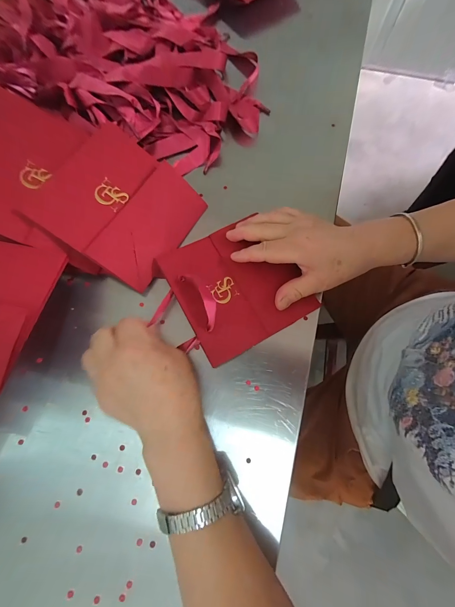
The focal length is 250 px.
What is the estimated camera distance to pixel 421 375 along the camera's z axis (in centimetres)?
27.5

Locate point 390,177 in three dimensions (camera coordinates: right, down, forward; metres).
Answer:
(0.835, -0.644, 1.291)

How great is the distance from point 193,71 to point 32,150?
0.25 meters

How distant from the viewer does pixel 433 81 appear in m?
1.51

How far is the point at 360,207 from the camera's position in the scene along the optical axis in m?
1.24

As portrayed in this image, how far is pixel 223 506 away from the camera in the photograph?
189 millimetres

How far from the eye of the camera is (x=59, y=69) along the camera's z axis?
12.48 inches

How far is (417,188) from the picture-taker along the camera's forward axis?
1244mm

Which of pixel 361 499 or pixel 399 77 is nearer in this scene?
pixel 361 499

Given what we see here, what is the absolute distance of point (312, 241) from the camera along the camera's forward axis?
0.830 feet

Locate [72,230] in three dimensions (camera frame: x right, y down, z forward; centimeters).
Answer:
(-16.2, -7.6, 26.3)

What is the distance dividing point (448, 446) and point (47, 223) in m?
0.42

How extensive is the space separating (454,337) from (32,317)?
401mm

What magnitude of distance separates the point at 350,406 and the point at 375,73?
212.5 centimetres

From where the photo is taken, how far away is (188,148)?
0.34 m

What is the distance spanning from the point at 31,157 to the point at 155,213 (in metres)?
0.13

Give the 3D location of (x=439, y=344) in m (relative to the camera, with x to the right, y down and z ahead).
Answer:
(0.230, 0.045, 0.274)

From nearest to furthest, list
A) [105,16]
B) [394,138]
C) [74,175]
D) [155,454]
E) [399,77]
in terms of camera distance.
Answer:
1. [155,454]
2. [74,175]
3. [105,16]
4. [394,138]
5. [399,77]

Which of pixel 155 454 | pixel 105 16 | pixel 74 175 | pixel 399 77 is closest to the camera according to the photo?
pixel 155 454

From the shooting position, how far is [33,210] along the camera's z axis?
254 mm

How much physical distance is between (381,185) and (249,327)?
1.40 m

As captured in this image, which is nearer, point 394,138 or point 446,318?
point 446,318
